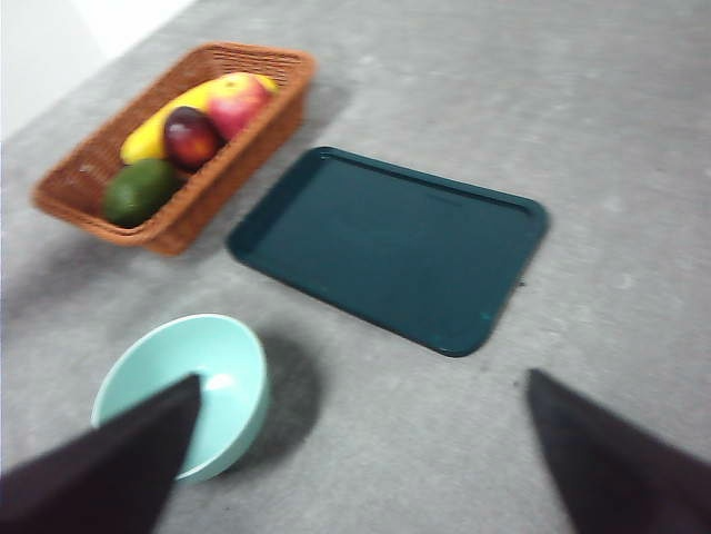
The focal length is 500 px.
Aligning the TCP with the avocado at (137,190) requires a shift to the left.
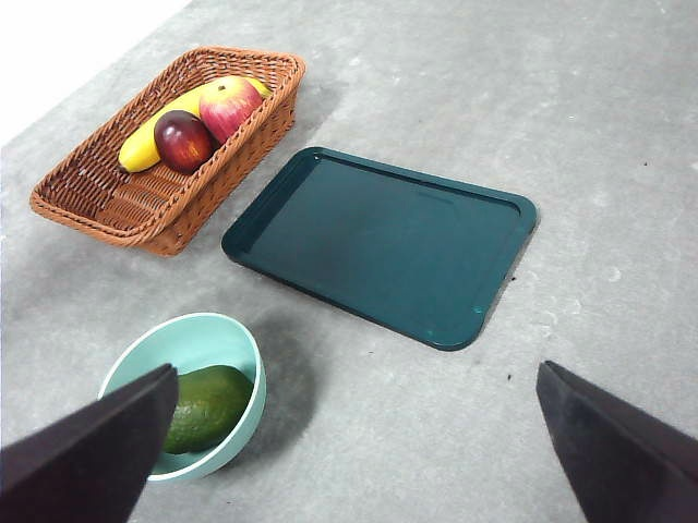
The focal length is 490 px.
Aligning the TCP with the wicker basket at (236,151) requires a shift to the left.
